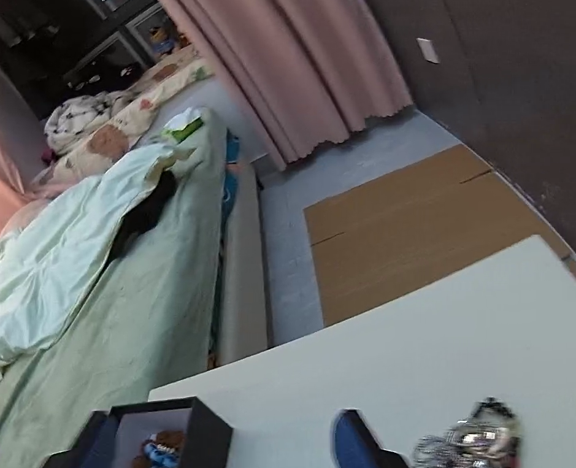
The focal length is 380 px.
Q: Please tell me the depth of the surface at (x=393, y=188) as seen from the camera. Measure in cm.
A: 129 cm.
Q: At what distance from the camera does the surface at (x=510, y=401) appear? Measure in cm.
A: Estimated at 21 cm.
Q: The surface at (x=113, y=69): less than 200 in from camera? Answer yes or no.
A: Yes.
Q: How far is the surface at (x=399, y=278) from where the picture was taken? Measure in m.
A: It's about 0.97 m away.
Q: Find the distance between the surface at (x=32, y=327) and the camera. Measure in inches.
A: Looks like 25 in.
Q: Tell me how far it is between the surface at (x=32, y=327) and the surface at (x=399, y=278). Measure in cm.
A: I'd say 89 cm.
